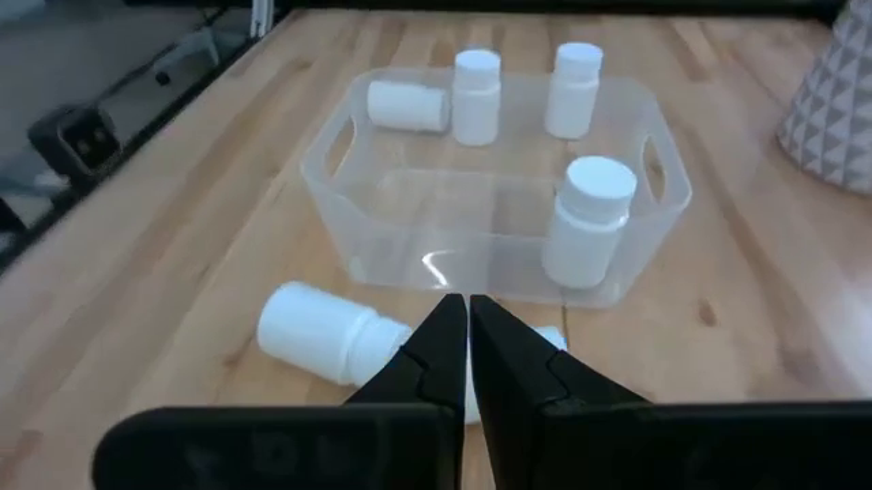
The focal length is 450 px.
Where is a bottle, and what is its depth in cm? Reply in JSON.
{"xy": [597, 189], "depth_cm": 22.2}
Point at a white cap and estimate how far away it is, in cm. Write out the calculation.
Position in the image: (477, 63)
Edges: (455, 69), (499, 69)
Size in the image = 499 - 455 = 44 px
Actual size ≈ 3.4 cm
Distance = focal length × actual size / size in the image = 450 × 3.4 / 44 = 34.8 cm
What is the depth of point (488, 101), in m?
0.358
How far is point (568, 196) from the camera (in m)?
0.232
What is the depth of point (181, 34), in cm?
280.9
